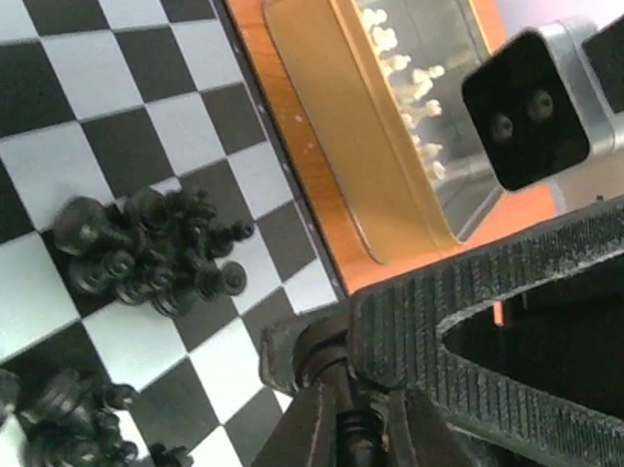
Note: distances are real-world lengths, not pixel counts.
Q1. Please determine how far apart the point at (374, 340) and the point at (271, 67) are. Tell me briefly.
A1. About 264 mm apart.

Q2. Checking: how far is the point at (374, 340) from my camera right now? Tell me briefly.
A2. About 98 mm from the camera.

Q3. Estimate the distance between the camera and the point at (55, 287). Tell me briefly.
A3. The point at (55, 287) sits about 200 mm away.

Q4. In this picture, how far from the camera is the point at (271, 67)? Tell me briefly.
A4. 335 mm or so.

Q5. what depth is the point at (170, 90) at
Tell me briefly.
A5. Approximately 254 mm.

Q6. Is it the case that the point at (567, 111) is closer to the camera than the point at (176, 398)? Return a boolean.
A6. True

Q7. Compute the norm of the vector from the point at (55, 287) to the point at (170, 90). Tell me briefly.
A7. 98 mm or so.

